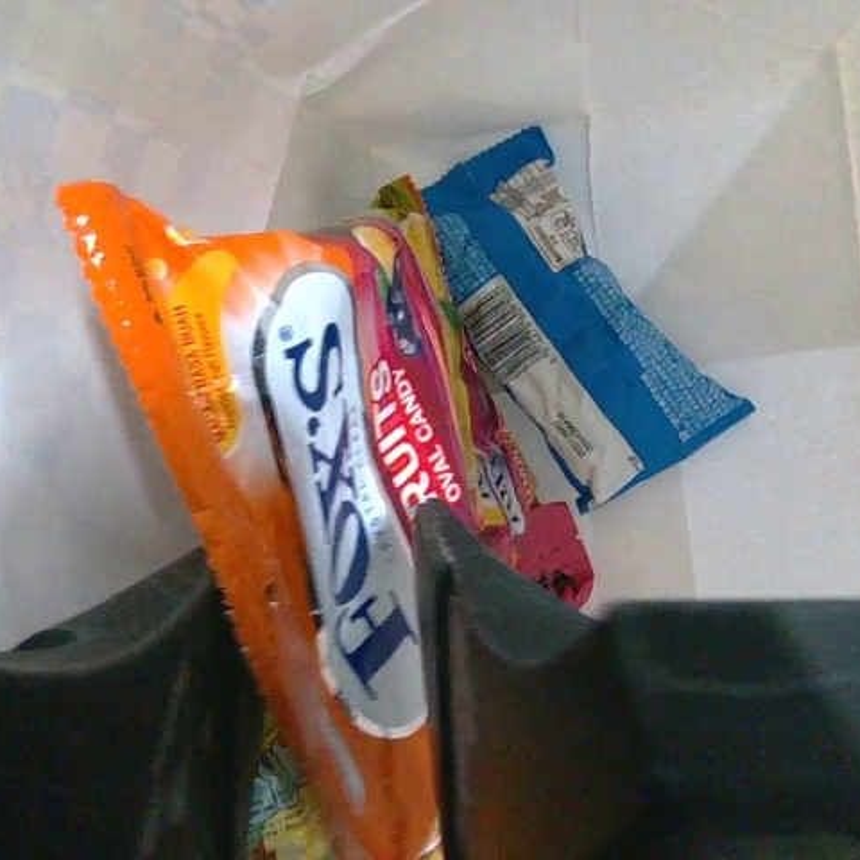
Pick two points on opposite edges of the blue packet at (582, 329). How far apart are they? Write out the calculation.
Physical size ≈ 11.9 cm
Opposite edges: (470, 160), (671, 464)
Size in the image = √((671 - 470)² + (464 - 160)²) = 364 px
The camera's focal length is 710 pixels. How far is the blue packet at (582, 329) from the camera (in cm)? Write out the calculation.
Depth = focal length · physical size / size in the image = 710 · 11.9 / 364 = 23.2 cm
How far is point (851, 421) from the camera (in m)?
0.207
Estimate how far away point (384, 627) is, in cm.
12.6
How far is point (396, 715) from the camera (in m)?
0.126
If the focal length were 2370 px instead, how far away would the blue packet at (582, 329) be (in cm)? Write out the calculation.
Depth = focal length · physical size / size in the image = 2370 · 11.9 / 364 = 77.5 cm
